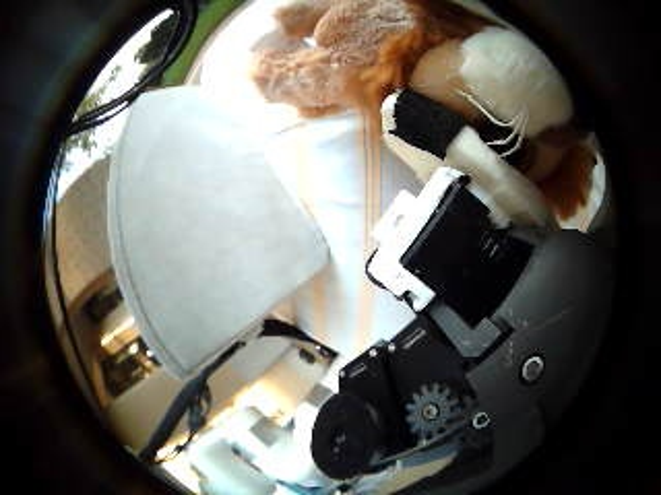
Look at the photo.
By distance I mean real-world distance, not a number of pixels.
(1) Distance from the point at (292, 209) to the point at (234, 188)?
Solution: My estimate is 0.056 metres.
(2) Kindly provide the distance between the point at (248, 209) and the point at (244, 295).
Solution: ~0.069 metres
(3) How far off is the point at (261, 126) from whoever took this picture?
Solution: Roughly 0.147 metres from the viewpoint.
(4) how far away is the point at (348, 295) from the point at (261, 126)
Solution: Somewhere around 0.222 metres.
